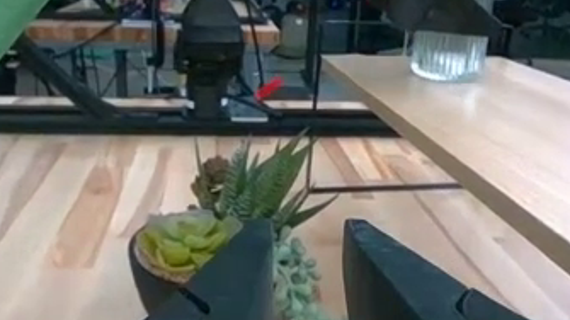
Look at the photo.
Input: Question for the scene: gripper goes 28 cm ahead in its facing direction — is the vase seen at 446,53 still beyond it? Reply YES or NO.
Output: YES
Input: How much further along its pointing direction must the tool tip go to reach the level of the small potted plant seen at 242,184? Give it in centimeters. Answer in a sentence.
Output: Counting only the direction the gripper points, the small potted plant seen at 242,184 is ahead of the jaw tips by 24 cm.
Input: does the gripper need to shift right to line up with the vase seen at 446,53
Reply YES or NO.
Output: YES
